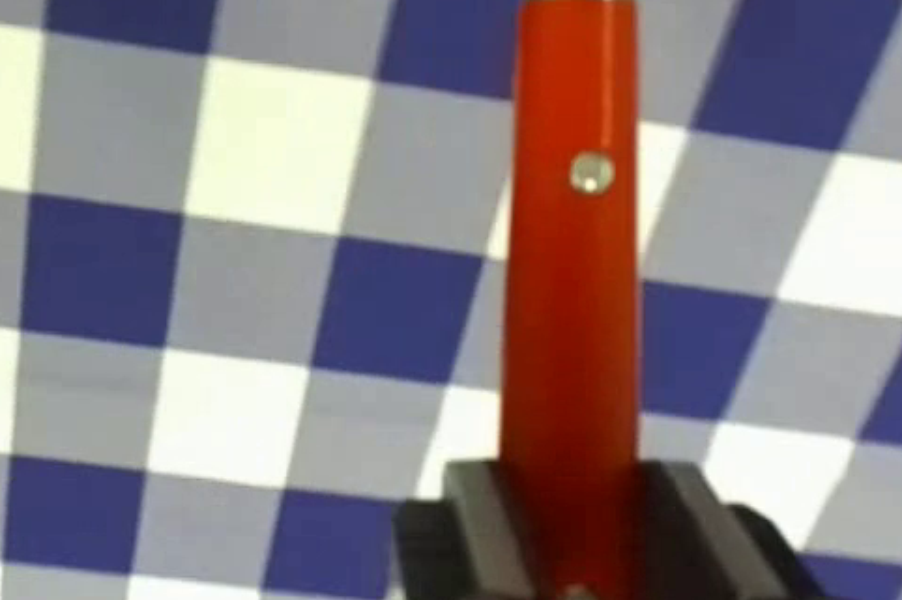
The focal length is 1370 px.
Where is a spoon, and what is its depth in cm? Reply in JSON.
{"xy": [571, 234], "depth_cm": 16.0}
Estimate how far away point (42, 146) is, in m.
0.35
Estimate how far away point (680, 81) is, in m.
0.34
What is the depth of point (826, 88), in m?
0.34
